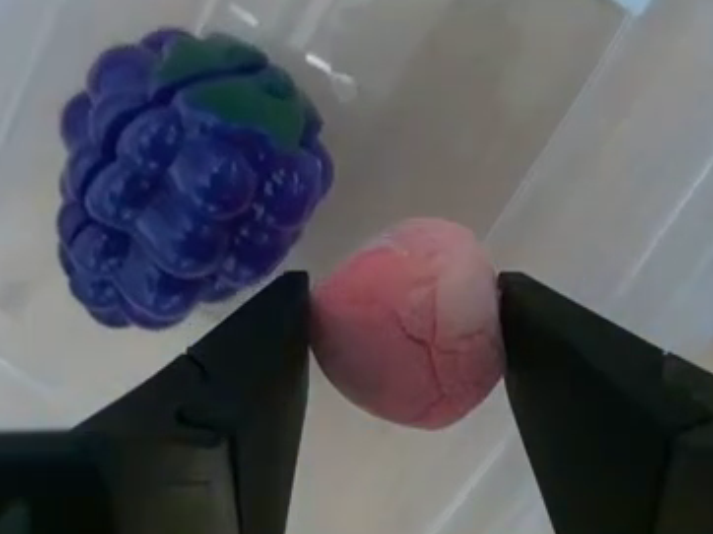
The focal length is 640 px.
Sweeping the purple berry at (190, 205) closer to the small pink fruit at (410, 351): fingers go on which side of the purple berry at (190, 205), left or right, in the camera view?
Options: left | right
left
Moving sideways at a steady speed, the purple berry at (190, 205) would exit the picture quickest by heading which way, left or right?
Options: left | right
left
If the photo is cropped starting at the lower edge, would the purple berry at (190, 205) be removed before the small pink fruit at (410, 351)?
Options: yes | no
no
